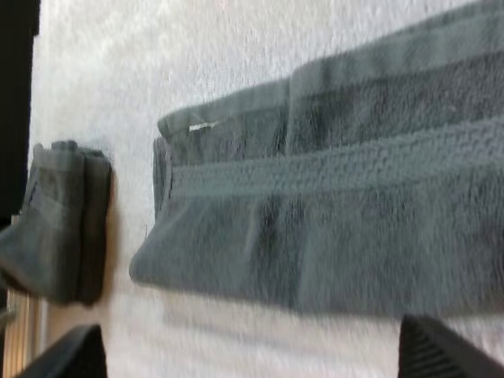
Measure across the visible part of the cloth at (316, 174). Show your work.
Physical span ≈ 14.2 cm
Endpoints: (316, 60), (316, 312)
Span in the image = 312 - 60 = 252 px
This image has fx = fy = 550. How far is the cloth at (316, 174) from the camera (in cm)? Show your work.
Distance = focal length × physical span / span in the image = 550 × 14.2 / 252 = 31.0 cm
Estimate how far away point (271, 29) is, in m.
0.347
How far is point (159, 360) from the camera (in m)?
0.434
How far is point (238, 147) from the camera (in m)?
0.367
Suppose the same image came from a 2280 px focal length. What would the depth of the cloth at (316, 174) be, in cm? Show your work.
Distance = focal length × physical span / span in the image = 2280 × 14.2 / 252 = 128.5 cm
